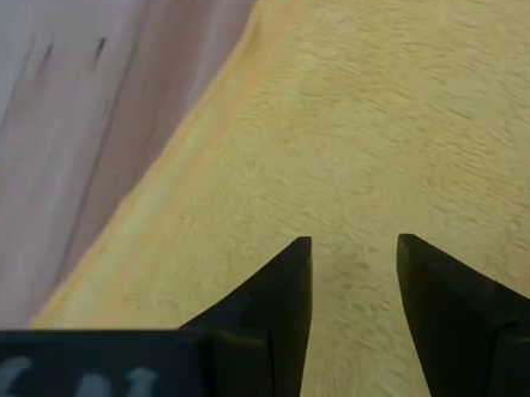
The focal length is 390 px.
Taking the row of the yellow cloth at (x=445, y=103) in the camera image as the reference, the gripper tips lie below it.
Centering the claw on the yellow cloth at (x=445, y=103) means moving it 1.5 inches right and 1.3 inches up.
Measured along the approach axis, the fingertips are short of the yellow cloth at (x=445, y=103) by 2.1 inches.
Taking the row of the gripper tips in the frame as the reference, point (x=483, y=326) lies below it.
